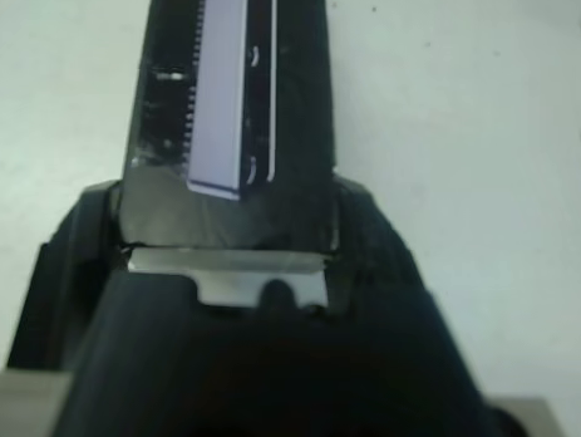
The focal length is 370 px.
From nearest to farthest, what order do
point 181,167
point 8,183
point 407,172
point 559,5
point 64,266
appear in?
1. point 64,266
2. point 181,167
3. point 8,183
4. point 407,172
5. point 559,5

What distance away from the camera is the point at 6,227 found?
133 millimetres

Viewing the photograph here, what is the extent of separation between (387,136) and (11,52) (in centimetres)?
17.5

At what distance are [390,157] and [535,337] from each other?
0.094m

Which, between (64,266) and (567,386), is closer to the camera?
(64,266)

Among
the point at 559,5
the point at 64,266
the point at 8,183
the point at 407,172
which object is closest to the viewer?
the point at 64,266

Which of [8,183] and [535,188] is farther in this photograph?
[535,188]

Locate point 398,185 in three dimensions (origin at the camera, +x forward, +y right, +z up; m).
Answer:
(0.169, 0.047, 0.015)

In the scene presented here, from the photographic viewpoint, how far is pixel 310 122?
102 millimetres

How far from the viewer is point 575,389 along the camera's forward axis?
6.22 inches

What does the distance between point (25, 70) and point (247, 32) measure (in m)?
0.114

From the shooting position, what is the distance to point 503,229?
17.2 centimetres

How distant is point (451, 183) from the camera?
0.174m

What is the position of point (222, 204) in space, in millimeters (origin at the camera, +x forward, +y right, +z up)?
(91, -17, 4)

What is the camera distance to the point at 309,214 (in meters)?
0.093

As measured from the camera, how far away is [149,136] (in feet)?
0.311

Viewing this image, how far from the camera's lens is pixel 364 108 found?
178mm

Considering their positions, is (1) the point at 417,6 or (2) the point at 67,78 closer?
(2) the point at 67,78

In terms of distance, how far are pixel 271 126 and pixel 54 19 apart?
0.141 metres

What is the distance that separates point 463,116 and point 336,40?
0.071m

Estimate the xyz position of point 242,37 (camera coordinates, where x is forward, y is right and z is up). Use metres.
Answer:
(0.109, -0.014, 0.054)

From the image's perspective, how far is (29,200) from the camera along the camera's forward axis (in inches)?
5.41

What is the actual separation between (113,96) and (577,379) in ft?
0.751
